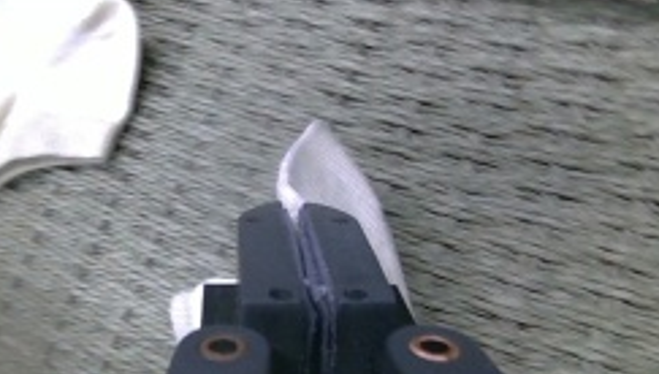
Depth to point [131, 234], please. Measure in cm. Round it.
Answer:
22
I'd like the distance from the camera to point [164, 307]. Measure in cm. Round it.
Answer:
21
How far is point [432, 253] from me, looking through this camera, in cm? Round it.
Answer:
20
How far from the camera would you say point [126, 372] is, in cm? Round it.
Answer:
20
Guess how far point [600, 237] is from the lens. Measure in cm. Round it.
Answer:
19
